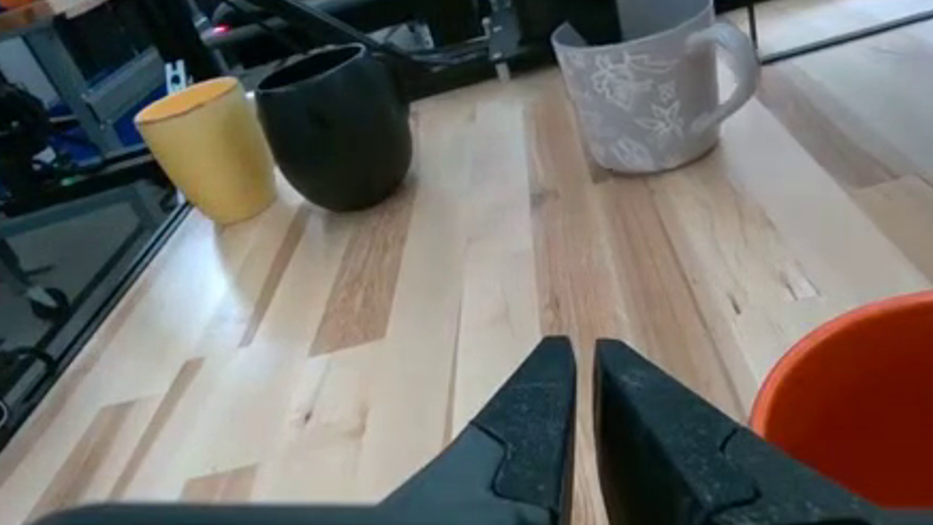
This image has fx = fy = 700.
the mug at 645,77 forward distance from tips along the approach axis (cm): 33.6
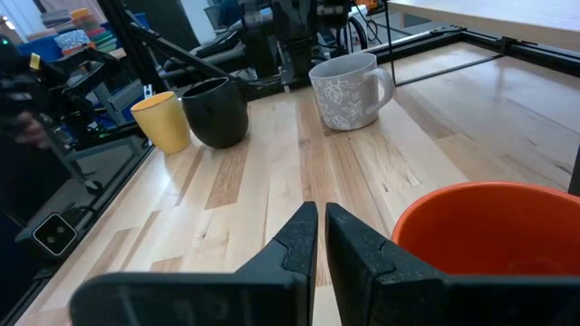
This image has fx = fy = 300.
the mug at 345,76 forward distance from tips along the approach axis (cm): 33.0
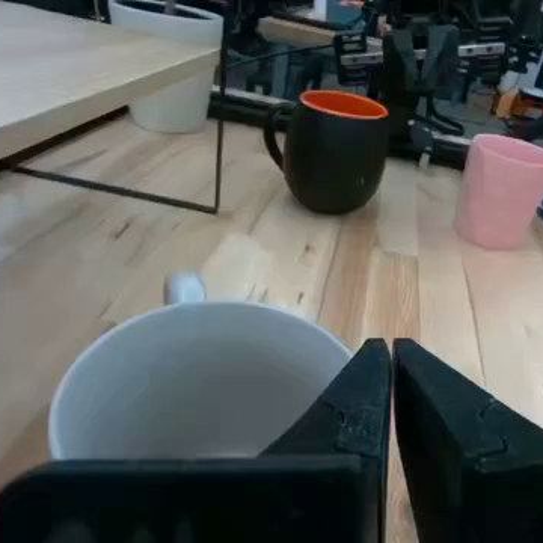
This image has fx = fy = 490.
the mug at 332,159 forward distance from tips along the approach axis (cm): 40.3
